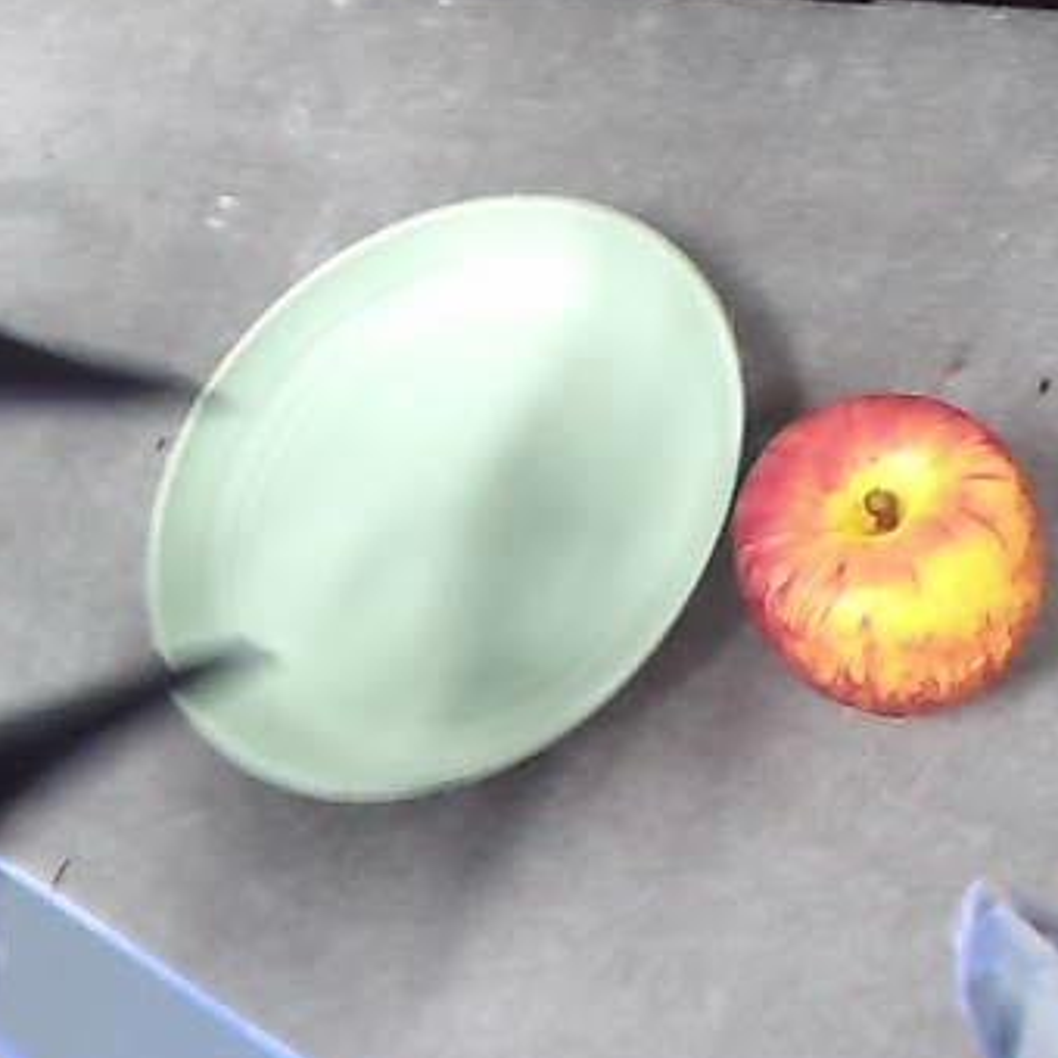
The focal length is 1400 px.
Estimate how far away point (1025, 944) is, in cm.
12.0
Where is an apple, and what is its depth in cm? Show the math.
Position in the image: (888, 539)
Edge pixels: (851, 400), (928, 708)
Span in the image = sqrt((928 - 851)^2 + (708 - 400)^2) = 317 px
Actual span ≈ 7.4 cm
Distance = focal length * actual span / span in the image = 1400 * 7.4 / 317 = 32.7 cm
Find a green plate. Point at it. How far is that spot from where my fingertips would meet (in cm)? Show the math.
Where the fingertips would meet: at (487, 922), depth ≈ 13.4 cm
Green plate: at (446, 486), depth ≈ 44.9 cm
Forward = object depth - fingertip depth = 44.9 - 13.4 = 31.5 cm
Right of the fingertips ≈ -1.3 cm
Down from the fingertips ≈ -7.9 cm
Distance = sqrt(forward^2 + right^2 + down^2) = sqrt(31.5^2 + (-1.3)^2 + (-7.9)^2) = 32.5 cm
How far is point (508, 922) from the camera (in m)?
0.38
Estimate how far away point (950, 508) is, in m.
0.31
